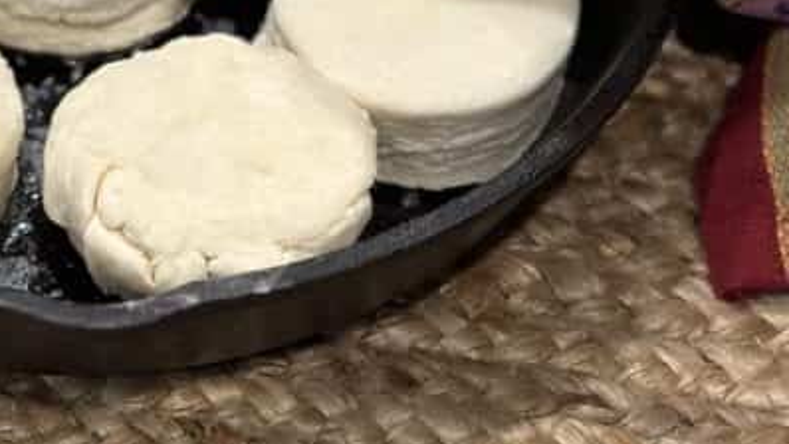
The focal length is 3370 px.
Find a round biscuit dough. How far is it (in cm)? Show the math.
Location: (207, 165)
Edges: (44, 179), (373, 149)
Apparent span = sqrt((373 - 44)**2 + (179 - 149)**2) = 330 px
Real span ~ 6.5 cm
Depth = focal length * real span / apparent span = 3370 * 6.5 / 330 = 66.4 cm
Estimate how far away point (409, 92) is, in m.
0.683
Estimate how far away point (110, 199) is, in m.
0.659
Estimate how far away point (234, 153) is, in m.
0.664
